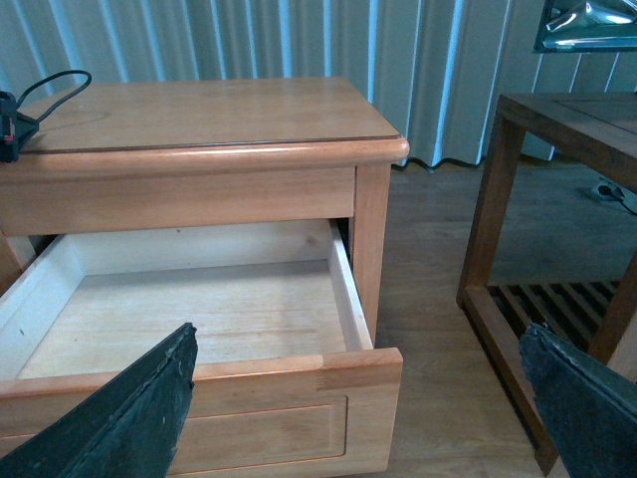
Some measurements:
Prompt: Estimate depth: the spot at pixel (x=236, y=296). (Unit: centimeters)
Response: Around 49.7 centimeters.

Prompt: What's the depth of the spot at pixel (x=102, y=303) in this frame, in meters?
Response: Around 0.488 meters.

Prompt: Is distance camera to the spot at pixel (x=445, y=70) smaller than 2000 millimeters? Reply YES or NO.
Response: YES.

